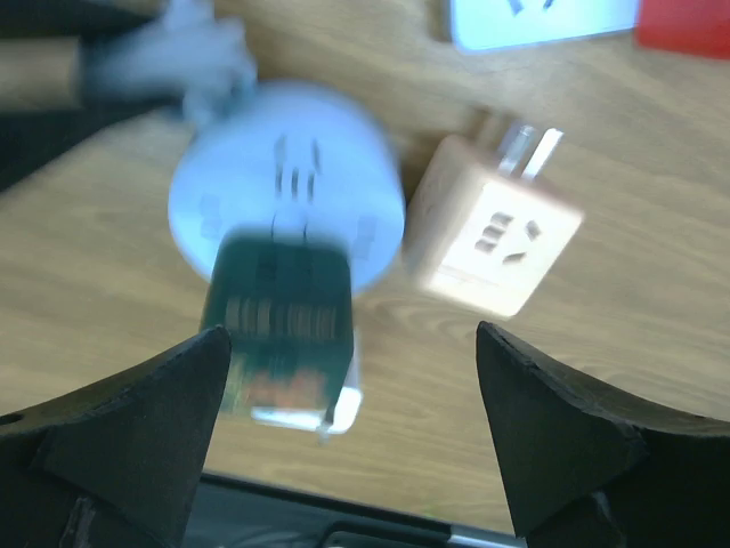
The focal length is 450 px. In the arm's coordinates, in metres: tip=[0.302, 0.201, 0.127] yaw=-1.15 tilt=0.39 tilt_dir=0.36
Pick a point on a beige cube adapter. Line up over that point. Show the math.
Beige cube adapter: at (487, 227)
Going straight down, the gripper lands at: (351, 293)
Gap right in the picture ≈ 0.054 m
Gap up in the picture ≈ 0.020 m
Picture right, in the arm's axes = (cos(yaw), sin(yaw)) = (cos(-1.15), sin(-1.15)) = (0.408, -0.913)
Picture up, in the arm's axes = (-sin(yaw), cos(yaw)) = (0.913, 0.408)
Move = gap right × picture right + gap up × picture up = 0.054 × (0.408, -0.913) + 0.020 × (0.913, 0.408) = (0.040, -0.041) m
Goal = tip + move = (0.302, 0.201) + (0.040, -0.041) = (0.342, 0.160) m
Distance to move = √(0.040² + (-0.041)²) = 0.057 m
Lined up to begin with (within 0.02 m)? 0.057 ≥ 0.02, so no
